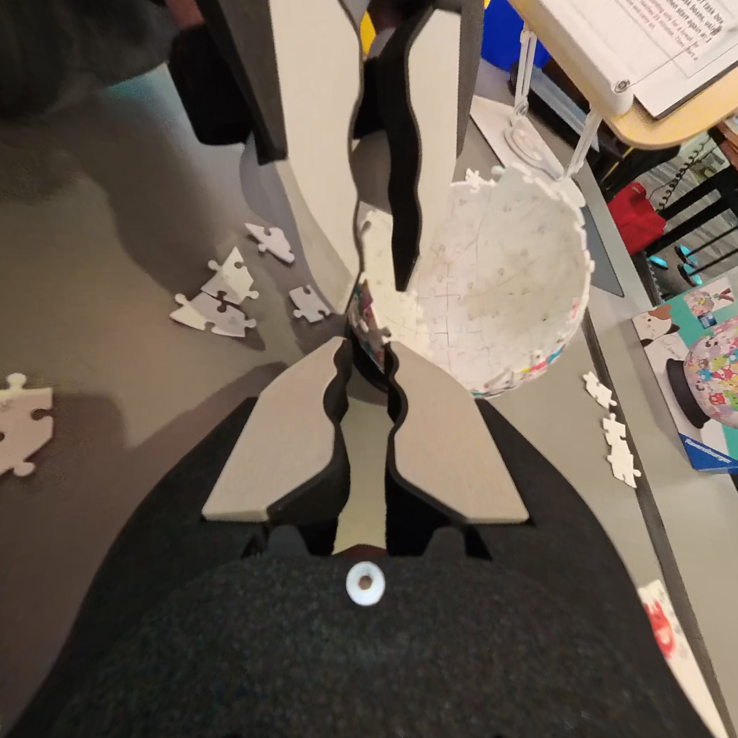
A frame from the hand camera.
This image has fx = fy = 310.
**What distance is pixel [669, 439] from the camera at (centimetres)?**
33 centimetres.

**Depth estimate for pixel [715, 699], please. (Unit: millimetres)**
218 millimetres.

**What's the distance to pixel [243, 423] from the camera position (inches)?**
3 inches.

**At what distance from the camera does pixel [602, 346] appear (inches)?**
14 inches.

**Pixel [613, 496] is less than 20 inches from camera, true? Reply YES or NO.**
YES.

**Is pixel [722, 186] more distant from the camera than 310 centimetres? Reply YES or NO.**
NO.

